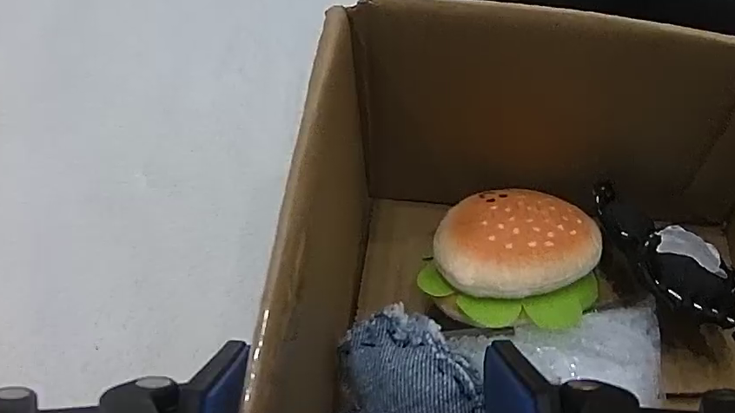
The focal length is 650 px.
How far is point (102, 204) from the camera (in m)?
0.260
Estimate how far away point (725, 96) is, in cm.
16.4
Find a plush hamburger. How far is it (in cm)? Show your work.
Position in the image: (510, 253)
Edges: (433, 257), (599, 259)
Span in pixels = √((599 − 433)² + (259 − 257)²) = 166 px
Physical span ≈ 4.8 cm
Depth = focal length × physical span ÷ span in pixels = 650 × 4.8 ÷ 166 = 18.8 cm
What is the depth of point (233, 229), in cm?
24.7
